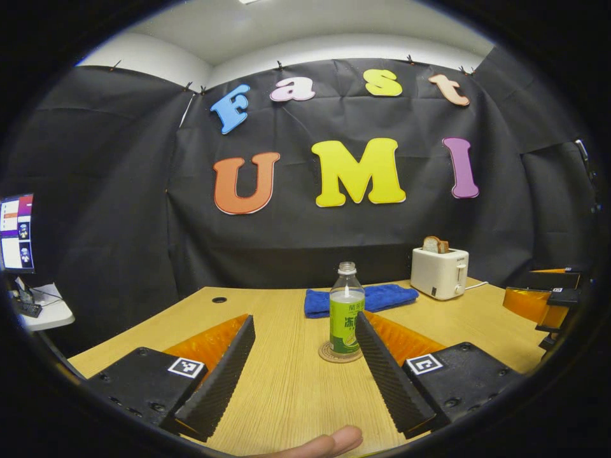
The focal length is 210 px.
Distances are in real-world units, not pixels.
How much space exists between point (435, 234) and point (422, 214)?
110 millimetres

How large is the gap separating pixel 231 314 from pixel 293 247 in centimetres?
34.9

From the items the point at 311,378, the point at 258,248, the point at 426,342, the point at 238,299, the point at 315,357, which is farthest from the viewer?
the point at 258,248

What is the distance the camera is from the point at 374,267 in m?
0.715

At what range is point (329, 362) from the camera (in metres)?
0.271

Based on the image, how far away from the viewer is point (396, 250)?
2.287ft

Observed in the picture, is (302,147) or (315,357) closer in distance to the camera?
(315,357)

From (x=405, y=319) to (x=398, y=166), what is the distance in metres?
0.609

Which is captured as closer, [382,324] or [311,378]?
[382,324]

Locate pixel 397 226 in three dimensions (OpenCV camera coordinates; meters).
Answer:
(0.338, -0.013, 0.694)

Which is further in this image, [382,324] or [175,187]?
[175,187]

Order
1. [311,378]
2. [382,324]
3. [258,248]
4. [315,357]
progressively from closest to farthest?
1. [382,324]
2. [311,378]
3. [315,357]
4. [258,248]

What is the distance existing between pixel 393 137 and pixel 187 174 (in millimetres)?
921

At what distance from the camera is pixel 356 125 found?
28.38 inches

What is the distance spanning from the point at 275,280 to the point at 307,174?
47.5 centimetres

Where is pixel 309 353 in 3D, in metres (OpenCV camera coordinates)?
(0.008, 0.254, 0.301)

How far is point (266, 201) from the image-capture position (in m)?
0.761

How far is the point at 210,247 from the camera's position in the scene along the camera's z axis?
0.773 meters

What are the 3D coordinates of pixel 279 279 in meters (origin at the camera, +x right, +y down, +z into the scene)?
(-0.098, 0.219, 0.749)

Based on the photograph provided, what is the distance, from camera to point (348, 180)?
0.717 meters

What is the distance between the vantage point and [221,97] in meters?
0.852

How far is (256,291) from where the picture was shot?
0.686 metres

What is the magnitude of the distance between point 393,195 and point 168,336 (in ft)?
2.771
